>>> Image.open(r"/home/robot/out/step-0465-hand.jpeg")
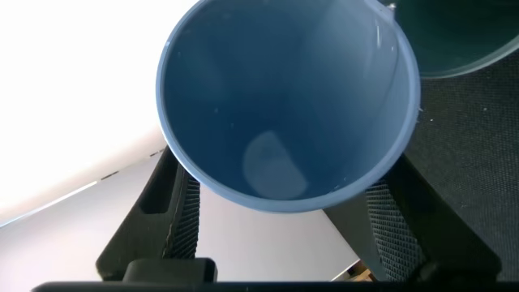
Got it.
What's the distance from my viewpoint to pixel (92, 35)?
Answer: Approximately 37.8 cm.
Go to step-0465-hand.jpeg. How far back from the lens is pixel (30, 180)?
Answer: About 50.5 cm.
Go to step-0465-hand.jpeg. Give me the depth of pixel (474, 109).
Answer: 17.1 cm.
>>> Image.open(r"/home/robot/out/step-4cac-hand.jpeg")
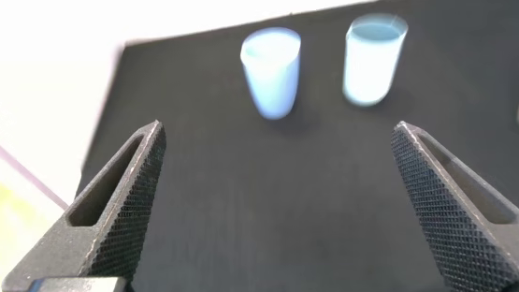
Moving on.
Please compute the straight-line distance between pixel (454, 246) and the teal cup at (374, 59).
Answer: Estimated: 34.7 cm.
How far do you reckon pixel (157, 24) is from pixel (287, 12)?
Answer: About 29.9 cm apart.
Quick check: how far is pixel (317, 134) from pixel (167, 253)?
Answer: Estimated: 25.2 cm.
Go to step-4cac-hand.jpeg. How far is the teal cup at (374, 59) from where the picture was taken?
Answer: Estimated at 39.0 cm.
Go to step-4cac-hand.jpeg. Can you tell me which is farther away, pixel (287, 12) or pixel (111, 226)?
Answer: Pixel (287, 12) is deeper.
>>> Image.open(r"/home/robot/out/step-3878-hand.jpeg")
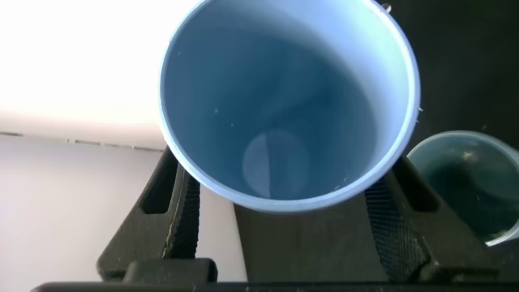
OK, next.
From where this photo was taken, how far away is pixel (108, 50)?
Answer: That's 42.8 cm.
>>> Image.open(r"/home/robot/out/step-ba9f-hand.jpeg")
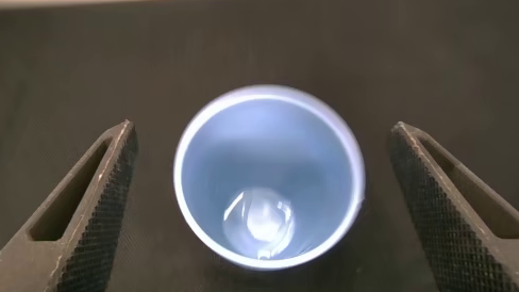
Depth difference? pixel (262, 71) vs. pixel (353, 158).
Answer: Roughly 14.1 cm farther from the camera.
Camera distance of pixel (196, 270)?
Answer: About 22.8 cm.
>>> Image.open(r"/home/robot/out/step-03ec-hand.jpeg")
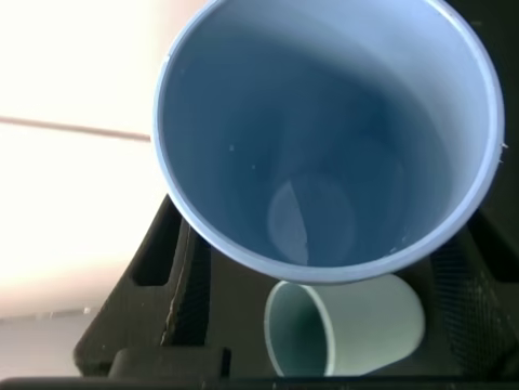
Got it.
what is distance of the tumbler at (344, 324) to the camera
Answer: Roughly 20.6 cm.
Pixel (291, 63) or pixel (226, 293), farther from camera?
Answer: pixel (226, 293)
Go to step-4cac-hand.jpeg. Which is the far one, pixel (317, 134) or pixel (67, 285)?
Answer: Pixel (317, 134) is the more distant one.
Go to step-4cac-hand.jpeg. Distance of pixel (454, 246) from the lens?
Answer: 8.5 cm or so.
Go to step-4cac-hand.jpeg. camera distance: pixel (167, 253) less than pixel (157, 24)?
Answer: yes
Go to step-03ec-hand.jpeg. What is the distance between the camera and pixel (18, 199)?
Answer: Its depth is about 50.4 cm.
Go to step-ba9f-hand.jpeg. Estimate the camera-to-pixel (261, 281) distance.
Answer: Maybe 22.6 cm.
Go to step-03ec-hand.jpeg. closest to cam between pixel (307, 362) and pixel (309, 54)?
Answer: The closer one is pixel (309, 54).
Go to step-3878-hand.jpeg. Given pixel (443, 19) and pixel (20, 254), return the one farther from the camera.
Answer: My answer is pixel (20, 254).
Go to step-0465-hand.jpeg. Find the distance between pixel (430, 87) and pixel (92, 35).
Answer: Looks like 42.8 cm.
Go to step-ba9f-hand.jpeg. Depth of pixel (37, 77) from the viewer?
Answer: Around 29.9 cm.
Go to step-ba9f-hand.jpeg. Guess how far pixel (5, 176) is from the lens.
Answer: Around 25.6 cm.
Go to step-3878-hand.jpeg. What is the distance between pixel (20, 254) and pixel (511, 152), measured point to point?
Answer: That's roughly 62.1 cm.
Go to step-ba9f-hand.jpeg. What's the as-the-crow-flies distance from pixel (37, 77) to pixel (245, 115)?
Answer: Estimated: 24.0 cm.
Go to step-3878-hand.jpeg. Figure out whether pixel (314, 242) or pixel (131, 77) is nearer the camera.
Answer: Pixel (314, 242).
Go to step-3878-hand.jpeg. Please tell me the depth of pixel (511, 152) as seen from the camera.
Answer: Roughly 14.5 cm.
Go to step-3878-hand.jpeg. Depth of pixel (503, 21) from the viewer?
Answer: Approximately 22.2 cm.
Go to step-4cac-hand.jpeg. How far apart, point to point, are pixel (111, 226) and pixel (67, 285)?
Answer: Around 1.8 cm.
